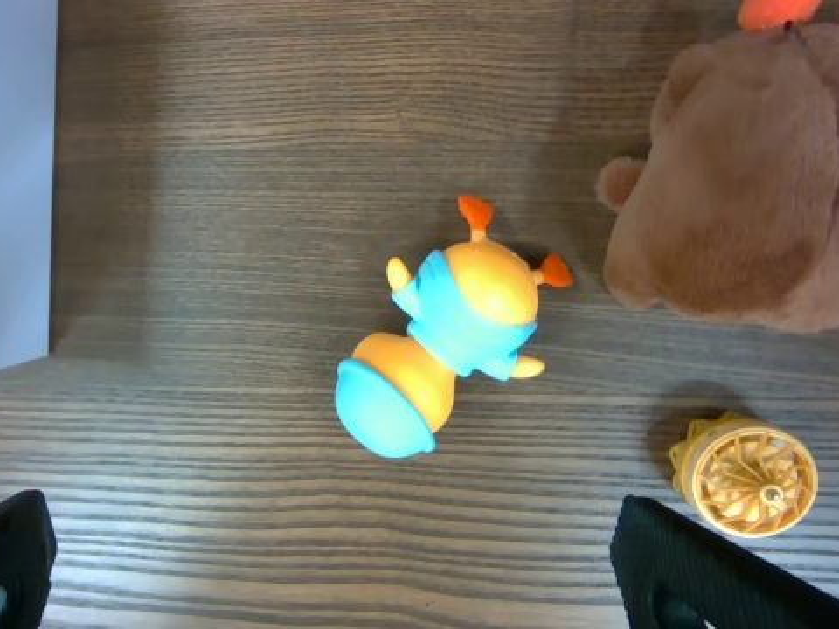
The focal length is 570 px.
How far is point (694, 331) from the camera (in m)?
0.26
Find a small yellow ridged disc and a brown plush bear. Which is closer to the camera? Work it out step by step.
Small yellow ridged disc: pixel (745, 476), depth ≈ 24.1 cm
Brown plush bear: pixel (771, 175), depth ≈ 17.5 cm
Depths: 17.5 < 24.1
Closer: brown plush bear
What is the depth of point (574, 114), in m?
0.26
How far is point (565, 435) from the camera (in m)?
0.27
